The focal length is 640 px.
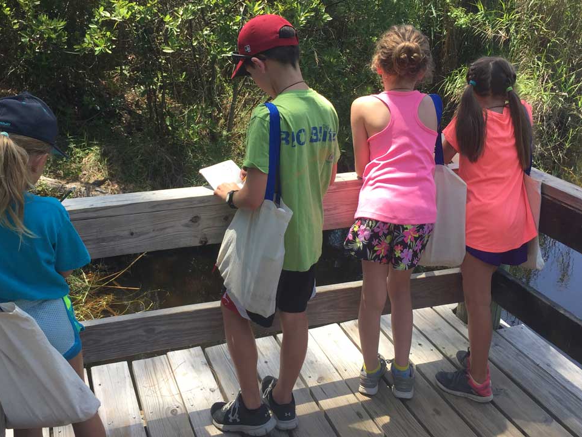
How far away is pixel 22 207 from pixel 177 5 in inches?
169

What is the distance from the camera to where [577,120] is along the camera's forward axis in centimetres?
773

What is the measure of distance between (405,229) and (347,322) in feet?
3.32

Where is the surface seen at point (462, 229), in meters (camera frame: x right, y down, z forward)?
(0.68, 0.04, 2.56)

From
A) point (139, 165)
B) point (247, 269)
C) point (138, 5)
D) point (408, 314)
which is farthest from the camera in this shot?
point (139, 165)

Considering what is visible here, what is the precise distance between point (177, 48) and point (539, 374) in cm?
366

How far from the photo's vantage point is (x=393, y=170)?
7.96 ft

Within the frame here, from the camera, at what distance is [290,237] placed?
2196 millimetres

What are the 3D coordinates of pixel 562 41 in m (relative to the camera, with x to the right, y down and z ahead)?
(3.26, -2.12, 7.86)

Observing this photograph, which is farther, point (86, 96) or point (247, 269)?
point (86, 96)

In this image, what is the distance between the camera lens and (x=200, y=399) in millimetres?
2697

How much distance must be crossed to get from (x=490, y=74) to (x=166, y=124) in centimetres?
425

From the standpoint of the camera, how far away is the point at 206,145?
6.09 metres

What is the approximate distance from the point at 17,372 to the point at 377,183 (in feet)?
4.67

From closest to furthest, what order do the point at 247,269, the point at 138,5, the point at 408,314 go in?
the point at 247,269, the point at 408,314, the point at 138,5

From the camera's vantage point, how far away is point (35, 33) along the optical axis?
5.51 meters

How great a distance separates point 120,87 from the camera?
6601 mm

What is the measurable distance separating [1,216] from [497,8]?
7.28 meters

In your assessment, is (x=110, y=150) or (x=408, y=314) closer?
(x=408, y=314)

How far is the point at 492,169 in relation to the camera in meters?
2.59

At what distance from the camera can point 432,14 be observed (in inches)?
296

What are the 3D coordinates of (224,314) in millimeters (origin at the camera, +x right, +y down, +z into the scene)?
(-246, 353, 2364)
